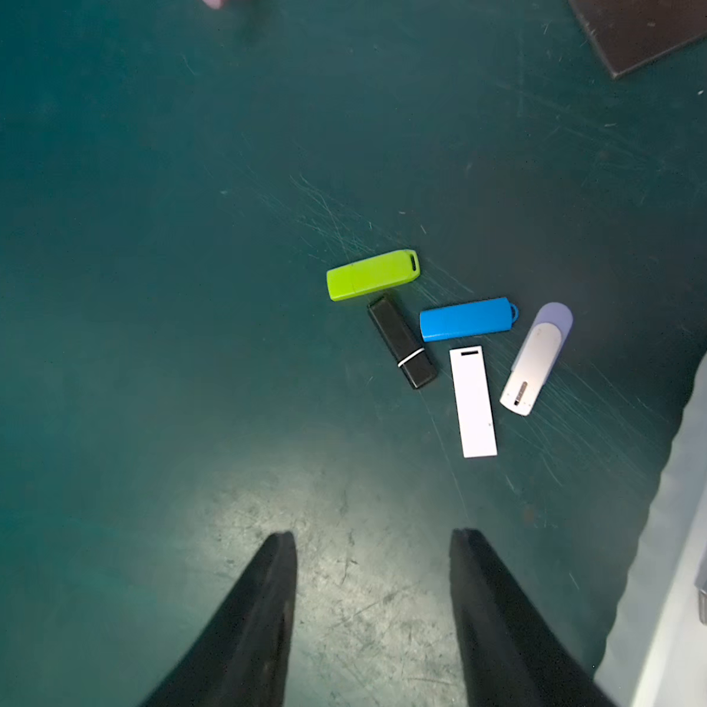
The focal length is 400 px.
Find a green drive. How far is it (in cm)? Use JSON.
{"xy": [373, 274], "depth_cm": 24.5}
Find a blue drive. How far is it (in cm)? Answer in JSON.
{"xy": [468, 319], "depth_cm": 22.9}
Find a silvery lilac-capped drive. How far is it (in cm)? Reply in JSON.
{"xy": [537, 360], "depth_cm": 21.6}
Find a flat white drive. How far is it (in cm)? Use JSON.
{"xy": [472, 401], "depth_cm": 22.5}
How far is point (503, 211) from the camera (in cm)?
24.2
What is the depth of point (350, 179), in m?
0.269
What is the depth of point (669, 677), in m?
0.187
